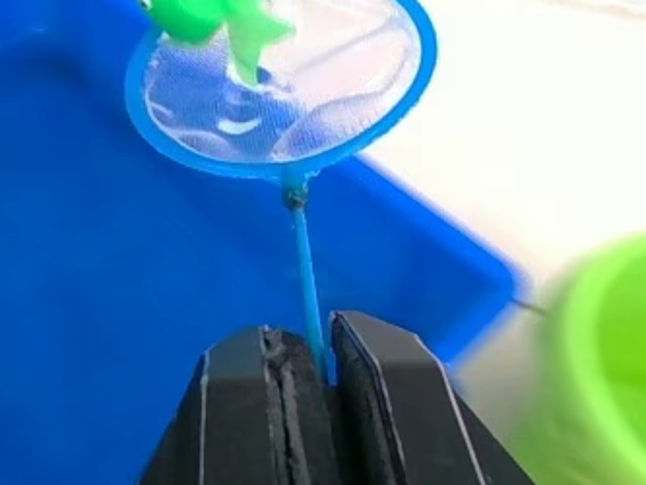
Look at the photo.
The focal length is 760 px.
distance the green fish seen at [210, 2] to the spot at pixel [330, 138]:
4.8 cm.
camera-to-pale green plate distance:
No pale green plate visible.
